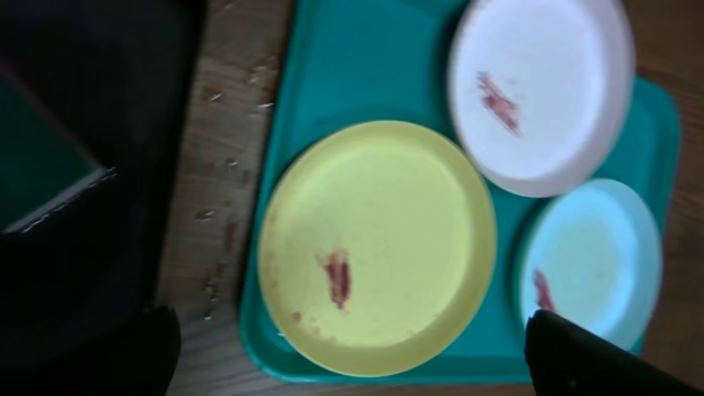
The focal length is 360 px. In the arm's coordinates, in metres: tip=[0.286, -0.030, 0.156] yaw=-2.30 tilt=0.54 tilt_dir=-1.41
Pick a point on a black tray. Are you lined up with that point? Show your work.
Black tray: at (110, 66)
Where the gripper would land: (272, 240)
Offset right in the picture ≈ -0.093 m
Offset up in the picture ≈ 0.104 m
Picture right, in the arm's axes = (cos(yaw), sin(yaw)) = (cos(-2.30), sin(-2.30)) = (-0.666, -0.746)
Picture up, in the arm's axes = (-sin(yaw), cos(yaw)) = (0.746, -0.666)
Move = offset right * picture right + offset up * picture up = -0.093 * (-0.666, -0.746) + 0.104 * (0.746, -0.666) = (0.140, 0.000) m
Goal = tip + move = (0.286, -0.030) + (0.140, 0.000) = (0.426, -0.030) m
Distance to move = sqrt(0.140^2 + 0.000^2) = 0.140 m
Lined up (within 0.02 m)? 0.140 >= 0.02, so no
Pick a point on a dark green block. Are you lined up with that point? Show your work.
Dark green block: at (40, 165)
Where the gripper would land: (272, 240)
Offset right in the picture ≈ -0.119 m
Offset up in the picture ≈ 0.044 m
Picture right, in the arm's axes = (cos(yaw), sin(yaw)) = (cos(-2.30), sin(-2.30)) = (-0.666, -0.746)
Picture up, in the arm's axes = (-sin(yaw), cos(yaw)) = (0.746, -0.666)
Move = offset right * picture right + offset up * picture up = -0.119 * (-0.666, -0.746) + 0.044 * (0.746, -0.666) = (0.112, 0.059) m
Goal = tip + move = (0.286, -0.030) + (0.112, 0.059) = (0.398, 0.029) m
Distance to move = sqrt(0.112^2 + 0.059^2) = 0.127 m
Lined up (within 0.02 m)? 0.127 >= 0.02, so no
